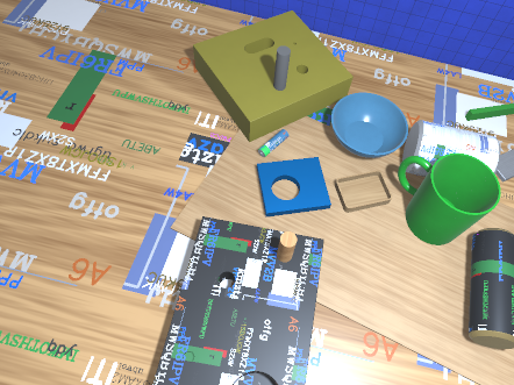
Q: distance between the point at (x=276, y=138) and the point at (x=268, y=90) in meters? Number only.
0.069
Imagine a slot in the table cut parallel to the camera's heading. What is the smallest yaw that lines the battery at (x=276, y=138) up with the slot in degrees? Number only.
40
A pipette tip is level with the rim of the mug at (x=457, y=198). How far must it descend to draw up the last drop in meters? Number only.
0.090
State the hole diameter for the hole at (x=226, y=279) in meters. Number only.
0.019
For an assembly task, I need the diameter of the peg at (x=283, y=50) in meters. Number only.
0.018
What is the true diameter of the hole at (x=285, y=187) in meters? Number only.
0.038
